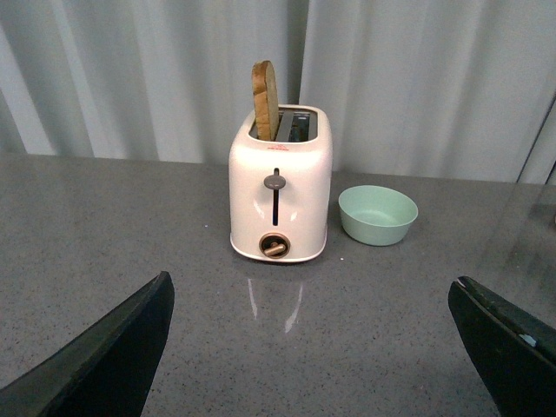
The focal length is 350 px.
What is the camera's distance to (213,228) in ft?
1.79

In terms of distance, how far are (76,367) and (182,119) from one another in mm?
687

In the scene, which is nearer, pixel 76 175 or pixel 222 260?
pixel 222 260

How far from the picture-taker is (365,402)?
315mm

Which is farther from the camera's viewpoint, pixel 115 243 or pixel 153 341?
pixel 115 243

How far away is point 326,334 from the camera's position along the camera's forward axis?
0.38 m

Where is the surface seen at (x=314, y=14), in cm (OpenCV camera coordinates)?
(6.0, -32.2, 55.7)

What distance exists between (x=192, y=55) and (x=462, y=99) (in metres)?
0.51

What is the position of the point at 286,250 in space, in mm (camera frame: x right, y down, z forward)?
(11, 47, 437)

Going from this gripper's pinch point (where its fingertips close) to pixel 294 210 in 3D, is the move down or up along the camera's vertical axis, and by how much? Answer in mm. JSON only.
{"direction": "up", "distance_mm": 25}

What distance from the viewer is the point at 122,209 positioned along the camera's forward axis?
59.1 centimetres

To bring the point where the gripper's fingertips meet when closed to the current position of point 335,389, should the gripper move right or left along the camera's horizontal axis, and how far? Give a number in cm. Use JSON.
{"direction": "right", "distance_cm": 4.6}

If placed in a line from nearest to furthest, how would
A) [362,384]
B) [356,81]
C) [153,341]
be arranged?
[153,341]
[362,384]
[356,81]

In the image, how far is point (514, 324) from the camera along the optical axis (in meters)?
0.08

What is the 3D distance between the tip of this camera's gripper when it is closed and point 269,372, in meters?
0.27

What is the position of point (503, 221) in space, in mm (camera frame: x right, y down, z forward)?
(386, 14, 588)

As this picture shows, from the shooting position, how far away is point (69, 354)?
0.220 ft

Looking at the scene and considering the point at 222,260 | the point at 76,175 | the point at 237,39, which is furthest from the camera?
the point at 76,175

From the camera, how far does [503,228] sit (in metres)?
0.57

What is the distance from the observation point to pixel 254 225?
43.0 cm

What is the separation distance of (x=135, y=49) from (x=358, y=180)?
0.50m

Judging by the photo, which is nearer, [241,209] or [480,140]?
[241,209]

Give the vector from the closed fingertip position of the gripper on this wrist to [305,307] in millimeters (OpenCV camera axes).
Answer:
(24, 90, 310)

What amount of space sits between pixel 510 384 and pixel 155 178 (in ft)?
2.30

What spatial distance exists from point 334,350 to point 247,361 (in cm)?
9.2

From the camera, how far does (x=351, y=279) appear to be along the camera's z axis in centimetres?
45.4

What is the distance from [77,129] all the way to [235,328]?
2.030 ft
